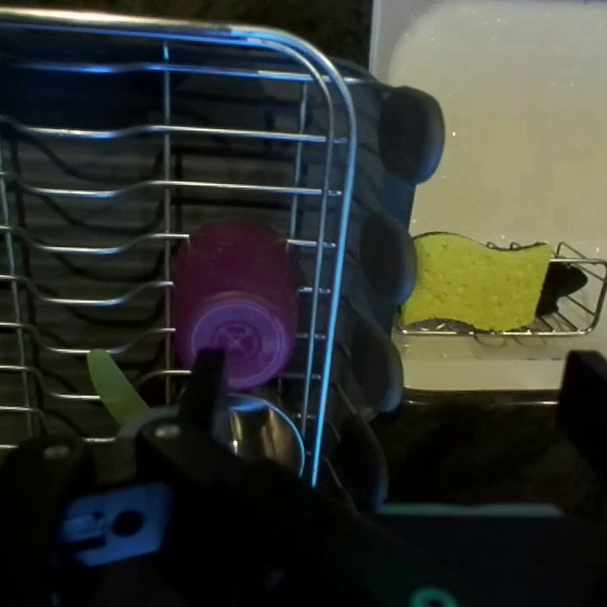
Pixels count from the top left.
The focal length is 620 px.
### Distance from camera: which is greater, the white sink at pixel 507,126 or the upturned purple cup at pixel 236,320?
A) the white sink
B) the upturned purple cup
A

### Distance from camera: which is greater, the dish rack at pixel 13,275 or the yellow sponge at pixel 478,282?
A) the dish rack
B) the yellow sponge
B

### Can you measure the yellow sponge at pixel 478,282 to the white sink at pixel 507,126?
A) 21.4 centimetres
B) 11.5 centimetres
A

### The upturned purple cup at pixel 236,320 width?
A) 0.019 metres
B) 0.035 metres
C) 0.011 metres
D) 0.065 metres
D

